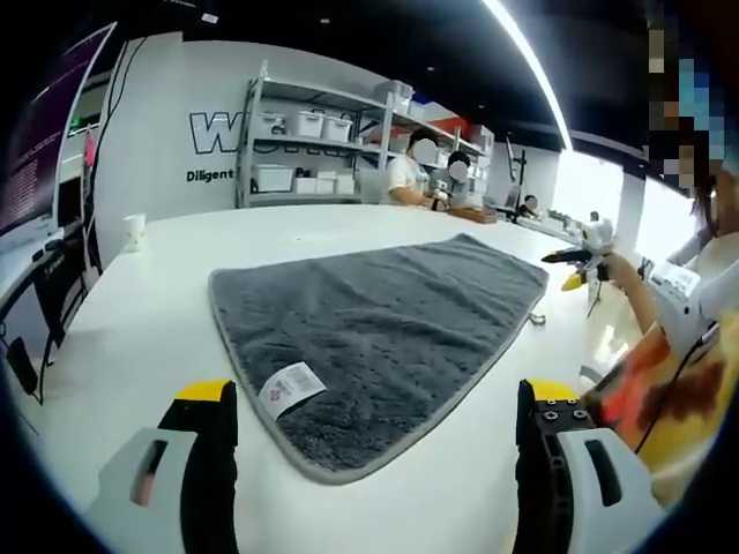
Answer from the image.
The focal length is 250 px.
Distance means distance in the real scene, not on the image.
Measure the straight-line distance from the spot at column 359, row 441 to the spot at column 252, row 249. Roughly 0.437 m.
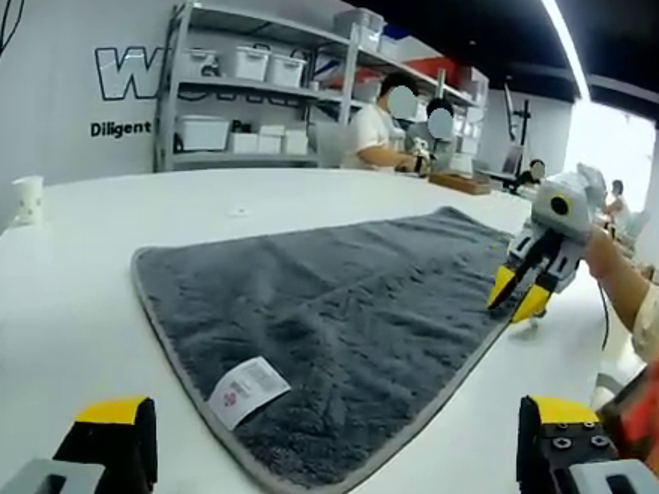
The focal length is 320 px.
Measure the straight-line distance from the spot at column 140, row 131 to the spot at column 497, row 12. Roughly 3.960 m.
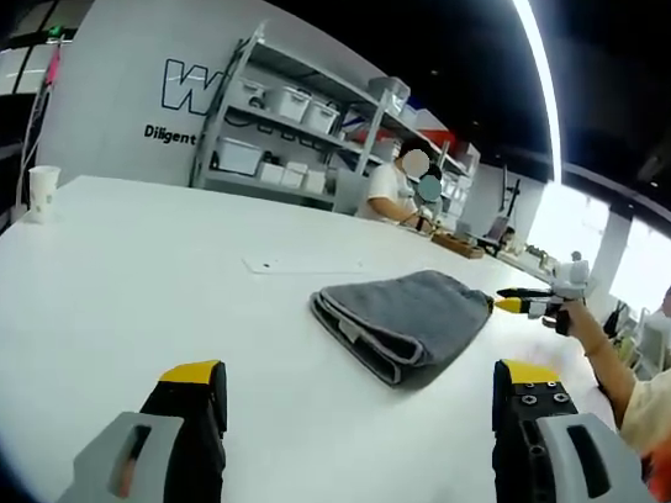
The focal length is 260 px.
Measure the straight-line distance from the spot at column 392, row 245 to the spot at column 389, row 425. Roughly 0.749 m.
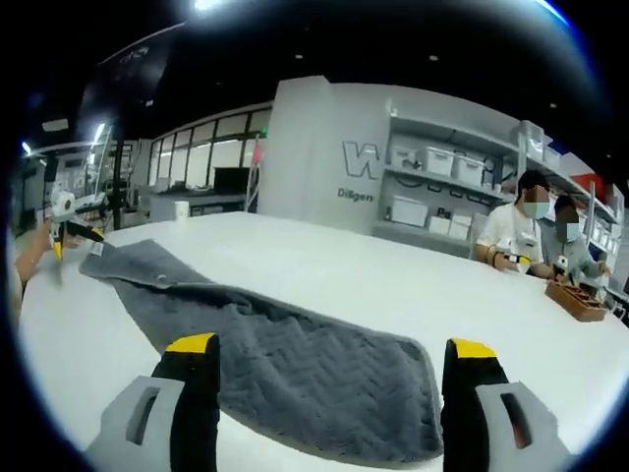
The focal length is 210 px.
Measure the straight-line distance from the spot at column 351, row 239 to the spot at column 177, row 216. Roughly 0.763 m.
